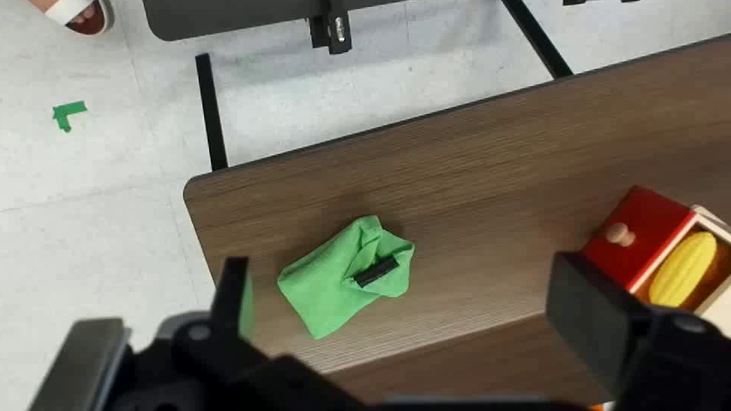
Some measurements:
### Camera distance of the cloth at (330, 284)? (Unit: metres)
The cloth at (330, 284) lies at roughly 0.644 metres from the camera.

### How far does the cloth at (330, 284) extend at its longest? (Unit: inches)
Based on the photo, the length of the cloth at (330, 284) is estimated at 6.0 inches.

